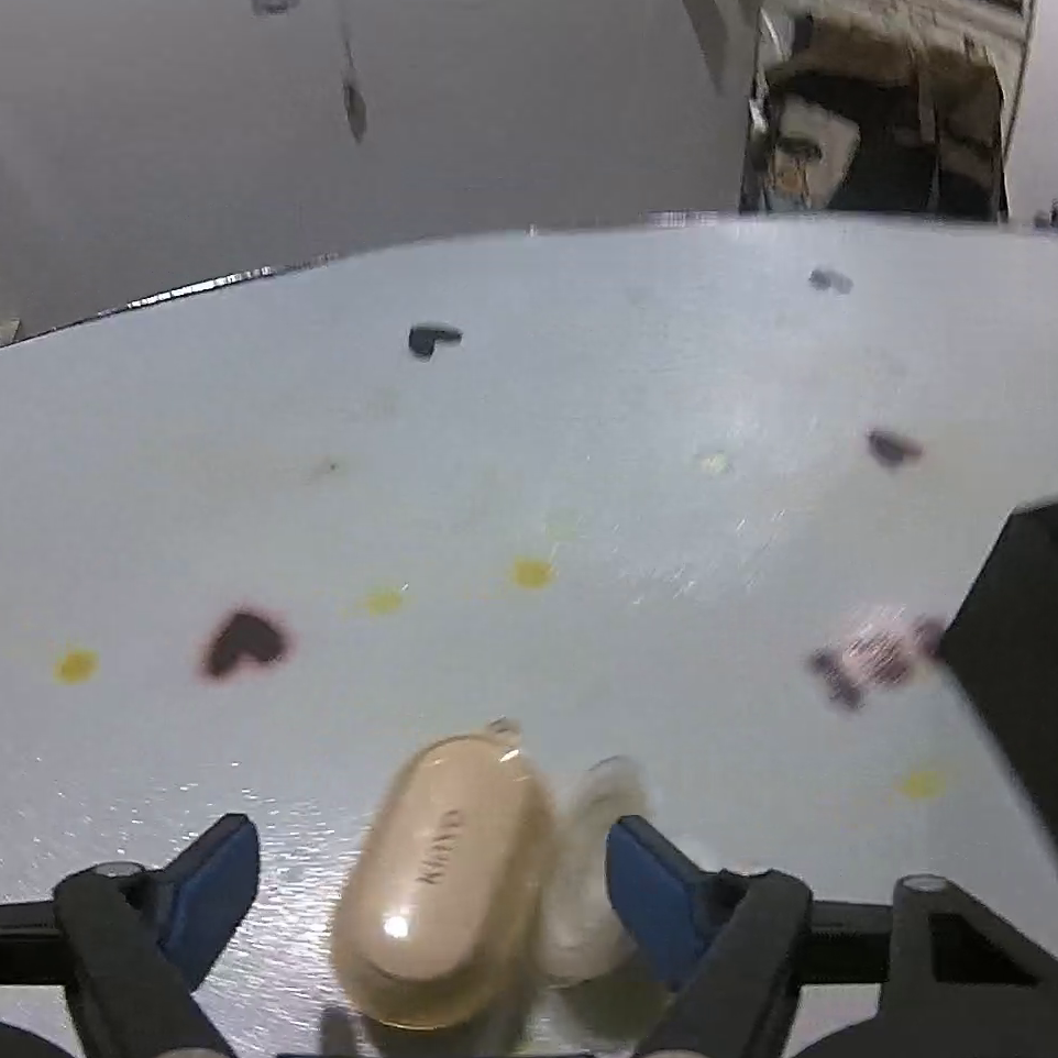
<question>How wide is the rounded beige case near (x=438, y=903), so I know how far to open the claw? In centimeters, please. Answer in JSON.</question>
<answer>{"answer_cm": 4.3}</answer>
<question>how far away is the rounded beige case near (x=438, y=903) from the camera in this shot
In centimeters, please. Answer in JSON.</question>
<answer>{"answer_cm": 17.2}</answer>
